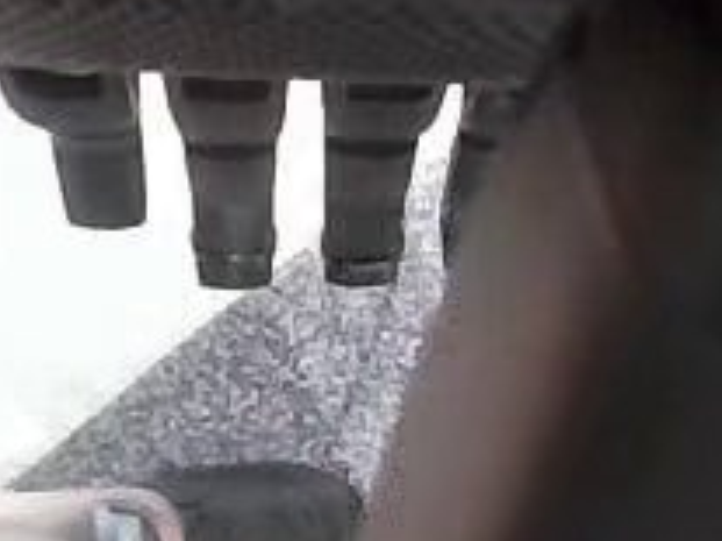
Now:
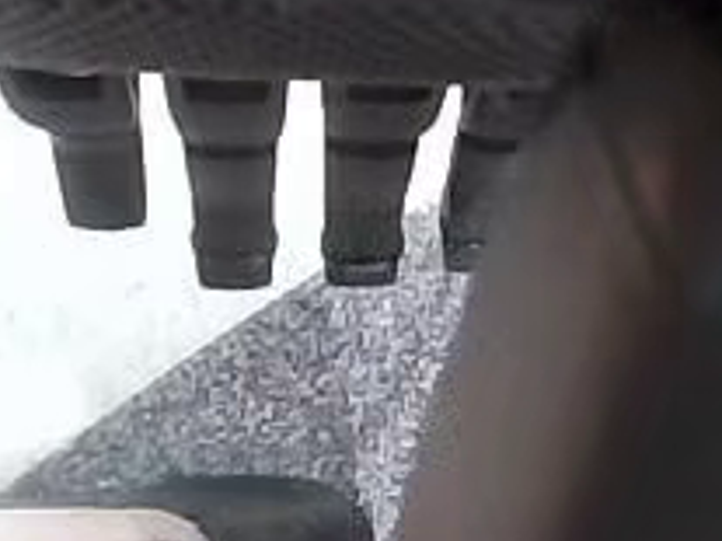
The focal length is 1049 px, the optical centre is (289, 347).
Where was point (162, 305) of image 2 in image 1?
[140, 303]
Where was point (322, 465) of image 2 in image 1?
[311, 448]
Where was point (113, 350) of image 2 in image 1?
[95, 351]
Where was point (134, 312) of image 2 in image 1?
[113, 312]
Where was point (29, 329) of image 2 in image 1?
[11, 338]
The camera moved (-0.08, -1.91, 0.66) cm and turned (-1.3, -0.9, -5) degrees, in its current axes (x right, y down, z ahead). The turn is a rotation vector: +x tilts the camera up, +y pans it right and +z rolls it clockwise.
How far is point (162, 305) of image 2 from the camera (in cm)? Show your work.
In image 1: (140, 303)
Lens distortion: small
Without the rotation = (140, 303) rotated by (1.3, 0.9, 5) degrees = (162, 267)
Shift in y = 267 - 305 = -38 px
Pixels from centre = 267 - 347 = -80 px
Depth = (focal length * move down - pixels from centre * move ahead) / shift = (1049 * (-1.91) - (-80) * 0.66) / (-38) = (-2003.59 - (-52.8)) / (-38) = -1950.79 / (-38) = 51.3 cm
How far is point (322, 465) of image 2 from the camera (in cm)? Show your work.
In image 1: (311, 448)
Lens distortion: small
Without the rotation = (311, 448) rotated by (1.3, 0.9, 5) degrees = (320, 426)
Shift in y = 426 - 465 = -39 px
Pixels from centre = 426 - 347 = 79 px
Depth = (focal length * move down - pixels from centre * move ahead) / shift = (1049 * (-1.91) - 79 * 0.66) / (-39) = (-2003.59 - 52.14) / (-39) = -2055.73 / (-39) = 52.7 cm
